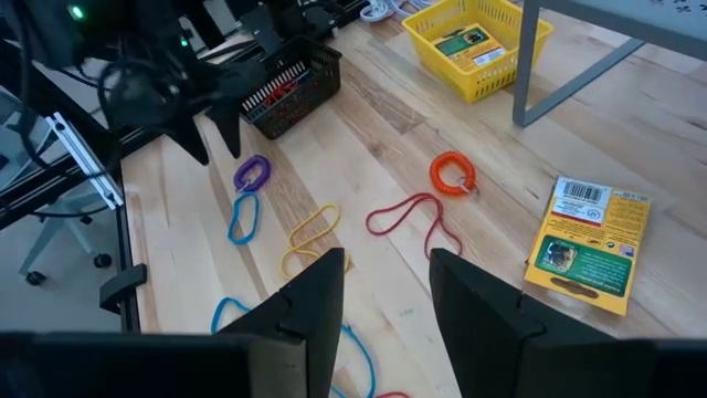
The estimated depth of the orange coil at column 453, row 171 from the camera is 39cm.
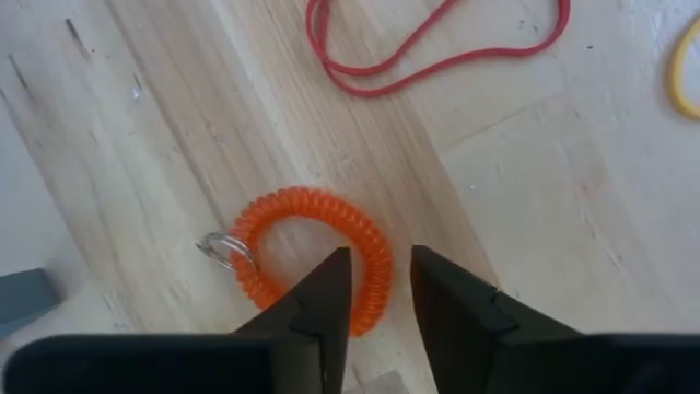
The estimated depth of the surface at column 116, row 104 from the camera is 13cm.
